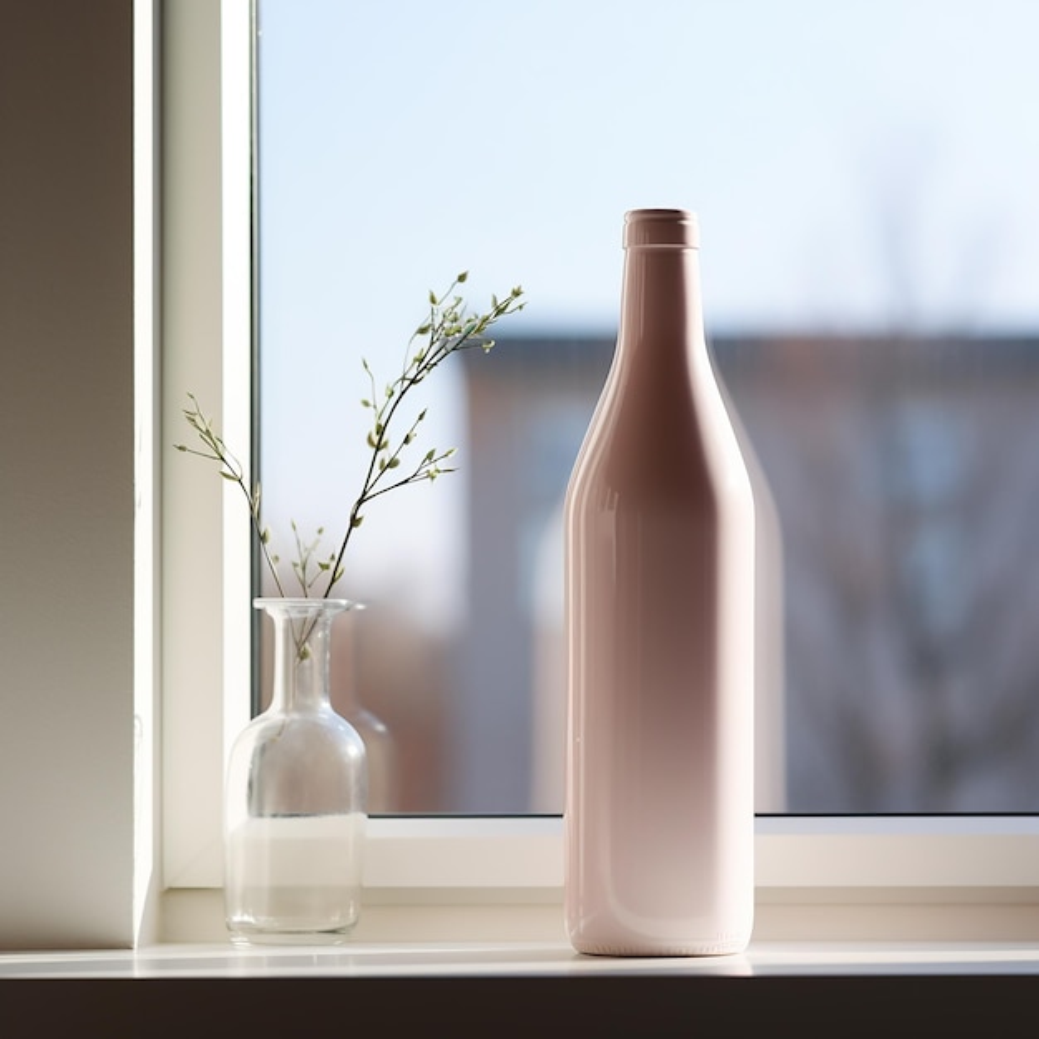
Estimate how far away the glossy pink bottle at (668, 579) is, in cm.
122.0
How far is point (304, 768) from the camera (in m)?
1.268
